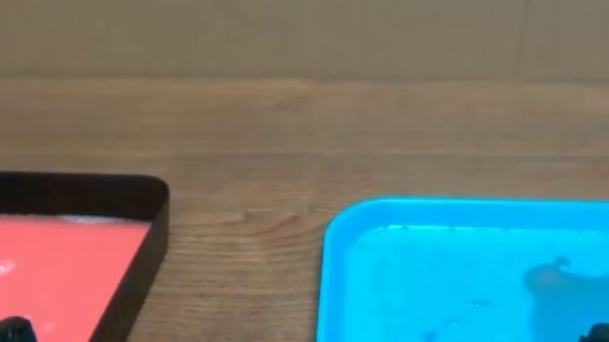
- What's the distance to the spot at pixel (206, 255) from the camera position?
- roughly 0.369 meters
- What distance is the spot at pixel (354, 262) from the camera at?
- roughly 0.354 meters
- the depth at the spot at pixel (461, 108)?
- roughly 0.541 meters
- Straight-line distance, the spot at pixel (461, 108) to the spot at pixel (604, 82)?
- roughly 0.172 meters
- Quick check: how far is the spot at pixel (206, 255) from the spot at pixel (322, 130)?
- roughly 0.186 meters
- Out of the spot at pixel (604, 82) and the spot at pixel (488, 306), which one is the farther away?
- the spot at pixel (604, 82)
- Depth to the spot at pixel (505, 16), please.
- roughly 0.570 meters
